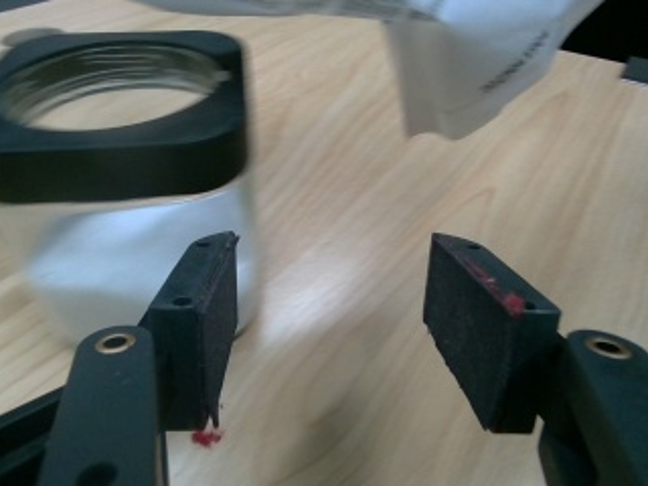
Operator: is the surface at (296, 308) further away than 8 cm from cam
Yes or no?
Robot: yes
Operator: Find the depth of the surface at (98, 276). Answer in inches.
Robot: 4.8 in.
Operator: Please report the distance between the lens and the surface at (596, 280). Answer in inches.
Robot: Roughly 7.3 in from the viewpoint.
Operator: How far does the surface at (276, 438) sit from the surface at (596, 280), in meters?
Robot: It comes to 0.143 m.
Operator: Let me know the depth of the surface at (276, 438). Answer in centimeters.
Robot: The surface at (276, 438) sits about 13.0 cm away.
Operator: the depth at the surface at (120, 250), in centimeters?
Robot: It's roughly 12.0 cm from the lens.
